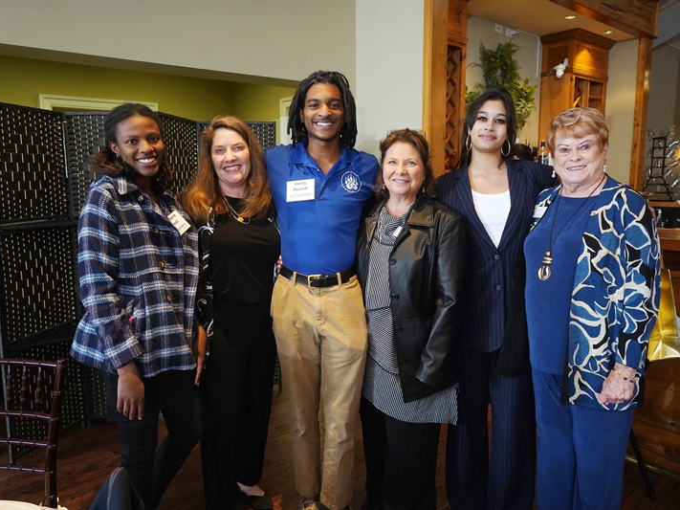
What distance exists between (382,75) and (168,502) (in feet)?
10.5

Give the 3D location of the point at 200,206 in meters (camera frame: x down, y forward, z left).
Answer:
(-0.18, 1.79, 0.52)

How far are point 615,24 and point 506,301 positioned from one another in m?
5.22

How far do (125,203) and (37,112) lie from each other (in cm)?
147

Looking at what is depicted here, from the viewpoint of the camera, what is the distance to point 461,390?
179 cm

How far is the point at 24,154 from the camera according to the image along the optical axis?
248cm

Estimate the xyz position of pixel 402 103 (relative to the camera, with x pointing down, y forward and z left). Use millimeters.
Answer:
(-1143, 3612, -471)

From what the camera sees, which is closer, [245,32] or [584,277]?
[584,277]

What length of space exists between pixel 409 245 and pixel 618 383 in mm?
755

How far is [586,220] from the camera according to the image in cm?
146

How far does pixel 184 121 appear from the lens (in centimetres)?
308

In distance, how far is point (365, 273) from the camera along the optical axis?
5.86 ft

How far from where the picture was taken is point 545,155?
5.24 metres

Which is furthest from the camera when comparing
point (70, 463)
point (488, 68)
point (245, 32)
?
point (488, 68)

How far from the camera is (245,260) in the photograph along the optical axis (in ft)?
5.91

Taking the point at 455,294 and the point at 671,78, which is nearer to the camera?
the point at 455,294

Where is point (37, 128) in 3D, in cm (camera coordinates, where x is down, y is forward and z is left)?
(-67, 254, 160)

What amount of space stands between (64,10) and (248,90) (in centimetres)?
417

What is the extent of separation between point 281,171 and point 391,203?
0.47m

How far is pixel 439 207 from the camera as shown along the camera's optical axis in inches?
65.9

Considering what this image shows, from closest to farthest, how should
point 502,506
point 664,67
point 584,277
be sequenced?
point 584,277
point 502,506
point 664,67

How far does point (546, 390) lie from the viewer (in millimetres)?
1579

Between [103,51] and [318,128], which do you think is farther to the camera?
[103,51]
